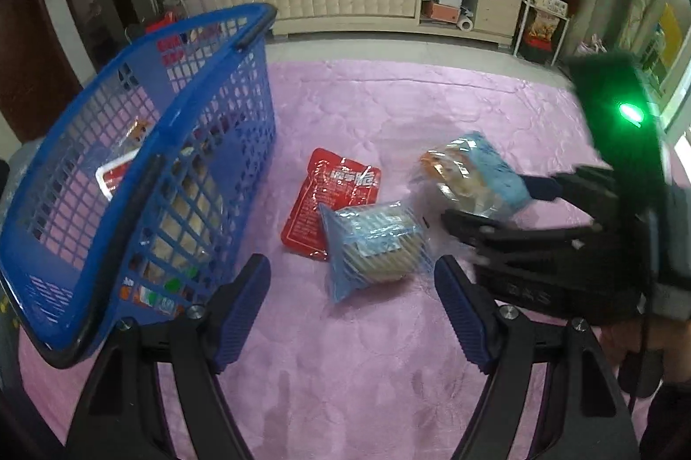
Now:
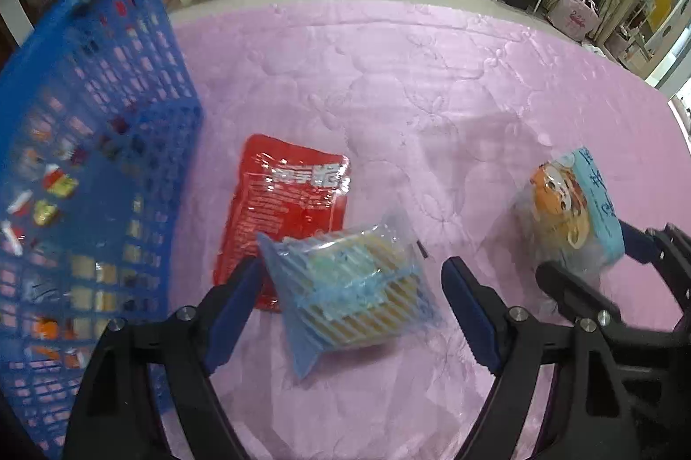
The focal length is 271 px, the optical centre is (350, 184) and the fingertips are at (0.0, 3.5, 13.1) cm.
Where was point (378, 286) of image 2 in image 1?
[395, 236]
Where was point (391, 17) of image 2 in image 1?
[414, 77]
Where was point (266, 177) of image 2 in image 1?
[325, 175]
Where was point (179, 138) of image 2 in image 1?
[260, 148]
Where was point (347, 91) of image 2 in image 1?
[380, 128]
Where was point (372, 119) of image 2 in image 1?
[397, 146]
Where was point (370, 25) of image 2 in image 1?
[399, 82]
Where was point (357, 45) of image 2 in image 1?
[389, 97]
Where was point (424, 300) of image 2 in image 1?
[426, 254]
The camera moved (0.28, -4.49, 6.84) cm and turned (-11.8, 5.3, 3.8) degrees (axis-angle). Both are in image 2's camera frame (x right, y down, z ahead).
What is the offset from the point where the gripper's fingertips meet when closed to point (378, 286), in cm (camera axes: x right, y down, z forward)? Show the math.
Match in image 1: (395, 236)
Lens distortion: small
With the camera's turn undone = (395, 236) rotated by (11.8, -5.3, -3.8) degrees = (370, 177)
Parallax in y = 177 - 286 = -109 px
Pixels from centre = 177 - 184 = -7 px
Depth = (focal length · move down - pixels from centre · move ahead) / parallax = (271 · (-4.49) - (-7) · 6.84) / (-109) = (-1216.79 - (-47.88)) / (-109) = -1168.91 / (-109) = 10.7 cm
Right of the camera ≈ 1.2 cm
Down from the camera ≈ 4.3 cm
From the fingertips = (right, down, depth) - fingertips = (1.2, 4.3, 10.7) - (0.0, 3.5, 13.1) = (1.2, 0.8, -2.4) cm
Between the fingers? yes
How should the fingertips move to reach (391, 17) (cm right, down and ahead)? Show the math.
Match in image 1: (414, 77)
Lens distortion: too large to triangulate
Depth by eye ≈ 21.3 cm
Right of the camera ≈ 3.7 cm
Down from the camera ≈ -15.4 cm
From the fingertips = (right, down, depth) - fingertips = (3.7, -15.4, 21.3) - (0.0, 3.5, 13.1) = (3.7, -18.9, 8.2) cm
Between the fingers? no
